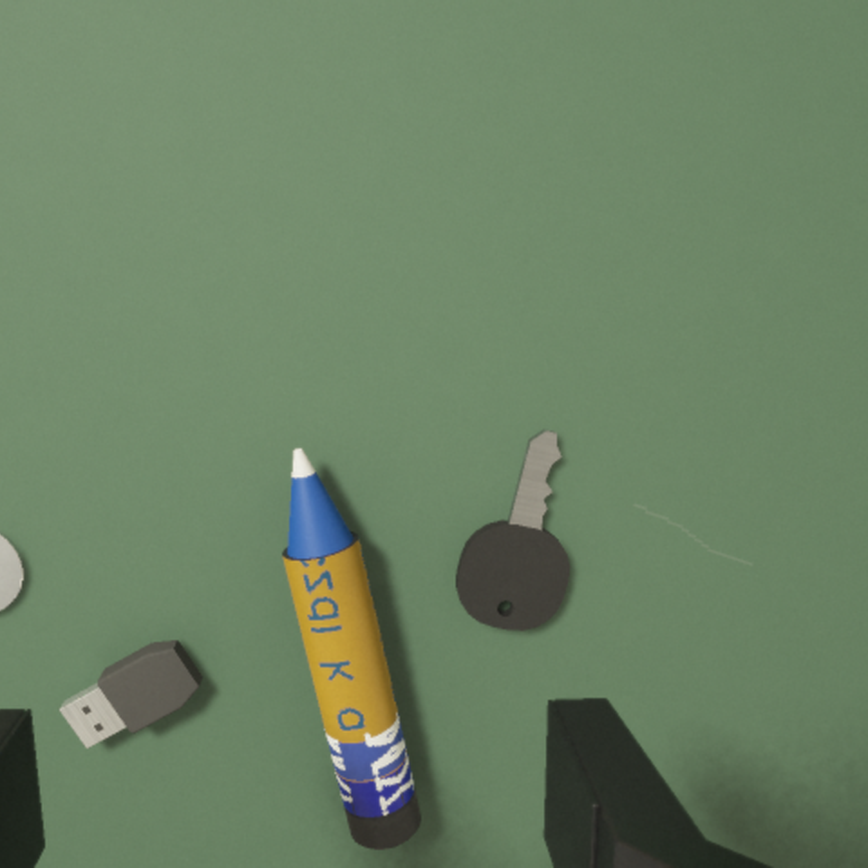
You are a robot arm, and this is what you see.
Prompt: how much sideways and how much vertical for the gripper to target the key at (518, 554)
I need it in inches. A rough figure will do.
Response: Right 2 in / up 0 in.

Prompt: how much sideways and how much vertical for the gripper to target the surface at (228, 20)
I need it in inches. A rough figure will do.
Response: Left 1 in / up 5 in.

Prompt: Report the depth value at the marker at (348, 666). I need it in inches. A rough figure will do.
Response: Roughly 8 in.

